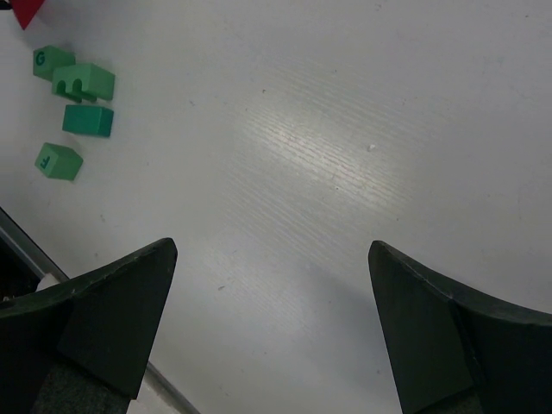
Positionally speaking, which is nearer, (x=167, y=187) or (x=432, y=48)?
(x=432, y=48)

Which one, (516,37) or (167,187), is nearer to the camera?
(516,37)

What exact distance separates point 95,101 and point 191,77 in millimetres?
132

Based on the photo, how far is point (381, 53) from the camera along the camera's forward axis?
262 mm

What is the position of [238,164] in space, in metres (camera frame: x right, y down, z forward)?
(-0.041, -0.036, 0.304)

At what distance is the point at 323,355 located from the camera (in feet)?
0.87

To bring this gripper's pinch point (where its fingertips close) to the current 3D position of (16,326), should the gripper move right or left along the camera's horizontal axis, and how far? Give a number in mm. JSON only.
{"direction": "left", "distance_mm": 44}

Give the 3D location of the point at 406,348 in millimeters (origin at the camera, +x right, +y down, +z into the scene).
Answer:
(38, 45, 104)

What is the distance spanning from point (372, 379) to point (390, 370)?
15 millimetres

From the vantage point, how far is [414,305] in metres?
0.10

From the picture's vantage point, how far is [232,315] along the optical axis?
0.30 meters

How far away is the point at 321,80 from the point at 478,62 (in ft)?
0.38

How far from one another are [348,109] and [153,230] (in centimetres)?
21.8

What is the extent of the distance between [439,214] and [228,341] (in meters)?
0.20

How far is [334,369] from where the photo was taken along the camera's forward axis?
26.2 cm

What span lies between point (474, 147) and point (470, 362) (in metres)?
0.20

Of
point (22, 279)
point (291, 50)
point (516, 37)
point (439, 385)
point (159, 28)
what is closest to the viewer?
point (439, 385)

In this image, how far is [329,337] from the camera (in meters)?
0.26

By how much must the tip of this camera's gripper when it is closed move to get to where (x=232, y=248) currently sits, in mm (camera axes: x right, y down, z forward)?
(-40, 20, 152)

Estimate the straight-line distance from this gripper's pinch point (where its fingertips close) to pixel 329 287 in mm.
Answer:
133

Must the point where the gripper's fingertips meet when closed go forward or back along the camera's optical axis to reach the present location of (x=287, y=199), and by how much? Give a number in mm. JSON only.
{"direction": "forward", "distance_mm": 135}

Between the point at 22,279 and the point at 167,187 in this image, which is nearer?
the point at 167,187

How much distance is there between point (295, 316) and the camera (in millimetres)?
276

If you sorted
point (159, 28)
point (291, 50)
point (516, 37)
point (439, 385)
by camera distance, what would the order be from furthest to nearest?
1. point (159, 28)
2. point (291, 50)
3. point (516, 37)
4. point (439, 385)

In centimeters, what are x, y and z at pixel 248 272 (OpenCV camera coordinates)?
(-3.0, 5.9, 29.4)

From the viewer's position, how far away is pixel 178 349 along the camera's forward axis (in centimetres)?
31.7

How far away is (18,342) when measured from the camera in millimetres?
63
